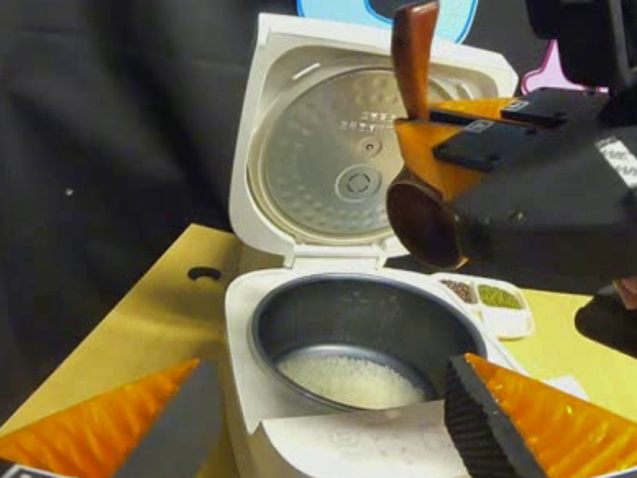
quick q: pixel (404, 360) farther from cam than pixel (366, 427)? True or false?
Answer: true
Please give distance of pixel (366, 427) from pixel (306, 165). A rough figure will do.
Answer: 26 centimetres
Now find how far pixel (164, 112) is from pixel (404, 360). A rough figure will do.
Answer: 57 centimetres
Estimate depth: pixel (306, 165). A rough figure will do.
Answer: 46 centimetres
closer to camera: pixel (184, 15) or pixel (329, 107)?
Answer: pixel (329, 107)
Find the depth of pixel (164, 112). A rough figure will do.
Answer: 81 centimetres
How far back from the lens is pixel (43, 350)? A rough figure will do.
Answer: 102 centimetres
